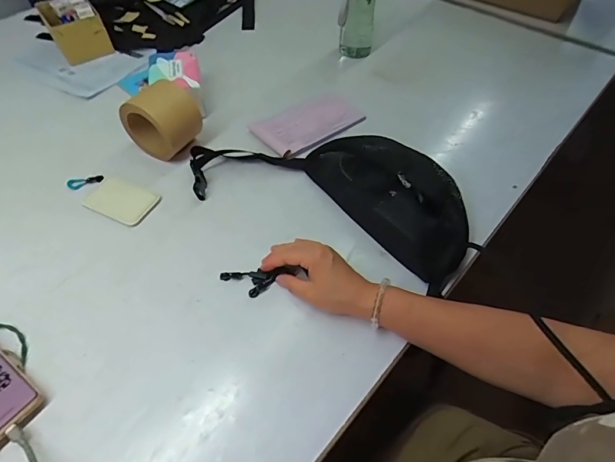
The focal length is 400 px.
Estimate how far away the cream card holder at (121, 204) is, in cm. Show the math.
Edge pixels: (82, 204), (160, 197)
True size ≈ 12.0 cm
Apparent size = √((160 − 82)² + (204 − 197)²) = 78 px
Depth = focal length × true size / apparent size = 400 × 12.0 / 78 = 61.5 cm
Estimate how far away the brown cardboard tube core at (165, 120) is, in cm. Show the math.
Edge pixels: (134, 143), (192, 94)
True size ≈ 12.4 cm
Apparent size = √((192 − 134)² + (143 − 94)²) = 76 px
Depth = focal length × true size / apparent size = 400 × 12.4 / 76 = 65.3 cm
